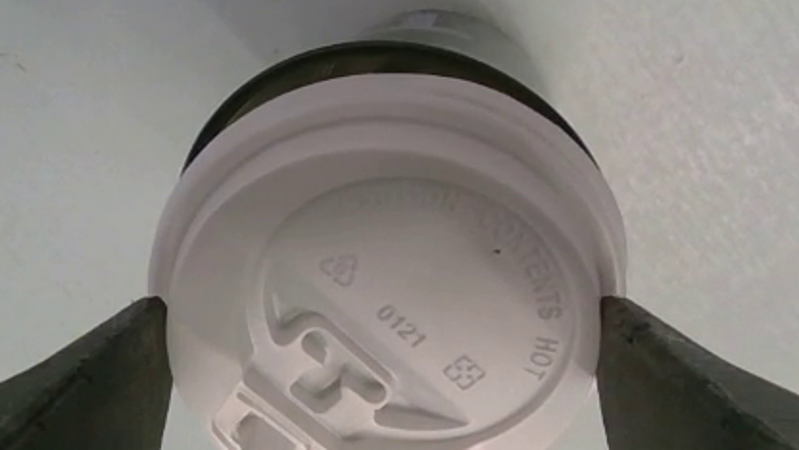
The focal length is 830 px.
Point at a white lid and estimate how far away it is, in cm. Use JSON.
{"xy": [392, 256], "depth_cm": 14.3}
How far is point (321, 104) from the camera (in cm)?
13.8
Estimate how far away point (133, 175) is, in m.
0.27
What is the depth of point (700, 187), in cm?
24.5
